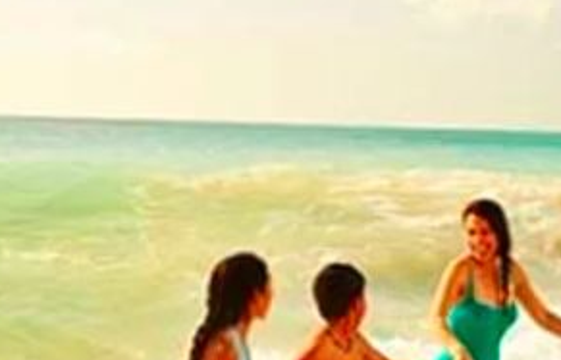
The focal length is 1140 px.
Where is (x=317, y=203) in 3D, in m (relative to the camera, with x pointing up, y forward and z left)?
(-0.60, 29.66, -0.97)

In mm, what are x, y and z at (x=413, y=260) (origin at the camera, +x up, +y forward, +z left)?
(-1328, 18537, -2178)

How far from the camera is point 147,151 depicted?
60.9 m

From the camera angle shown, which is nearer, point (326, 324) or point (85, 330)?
point (326, 324)

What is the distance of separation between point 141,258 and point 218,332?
1462 cm

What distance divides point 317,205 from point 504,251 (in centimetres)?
2350

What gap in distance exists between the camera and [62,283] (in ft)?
53.8

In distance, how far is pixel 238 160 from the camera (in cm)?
5239

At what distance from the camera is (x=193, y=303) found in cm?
1497

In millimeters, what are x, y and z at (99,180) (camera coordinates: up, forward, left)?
(16, 36314, 5597)

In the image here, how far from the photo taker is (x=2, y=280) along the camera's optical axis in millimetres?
16880

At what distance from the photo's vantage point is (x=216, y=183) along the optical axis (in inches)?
1450

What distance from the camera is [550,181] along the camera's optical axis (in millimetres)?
42539

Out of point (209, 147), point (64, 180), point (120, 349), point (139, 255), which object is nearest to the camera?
point (120, 349)

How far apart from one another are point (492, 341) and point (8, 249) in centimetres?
1572

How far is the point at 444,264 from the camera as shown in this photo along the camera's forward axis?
18437mm

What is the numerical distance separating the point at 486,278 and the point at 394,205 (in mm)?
23656

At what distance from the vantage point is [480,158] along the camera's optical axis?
62190 mm

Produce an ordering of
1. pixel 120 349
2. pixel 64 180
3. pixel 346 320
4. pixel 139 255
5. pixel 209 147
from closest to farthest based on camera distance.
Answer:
pixel 346 320
pixel 120 349
pixel 139 255
pixel 64 180
pixel 209 147

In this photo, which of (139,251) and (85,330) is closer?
(85,330)

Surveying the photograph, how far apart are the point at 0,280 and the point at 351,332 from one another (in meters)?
12.7

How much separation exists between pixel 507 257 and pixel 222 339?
1.85 metres

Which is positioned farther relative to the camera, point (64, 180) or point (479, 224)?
point (64, 180)
